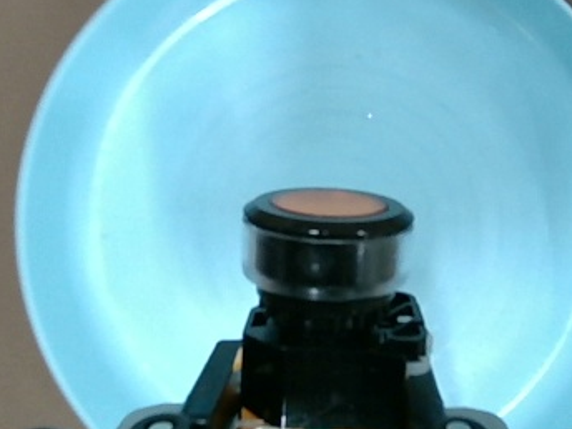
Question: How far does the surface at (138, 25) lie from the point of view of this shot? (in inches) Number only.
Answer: 7.5

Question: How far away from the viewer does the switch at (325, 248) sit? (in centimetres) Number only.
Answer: 12.1

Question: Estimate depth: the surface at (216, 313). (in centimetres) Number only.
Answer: 20.9

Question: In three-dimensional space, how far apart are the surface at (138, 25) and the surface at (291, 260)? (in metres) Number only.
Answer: 0.102

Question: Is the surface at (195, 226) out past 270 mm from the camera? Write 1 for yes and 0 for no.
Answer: 0

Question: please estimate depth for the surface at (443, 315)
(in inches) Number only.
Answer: 7.8

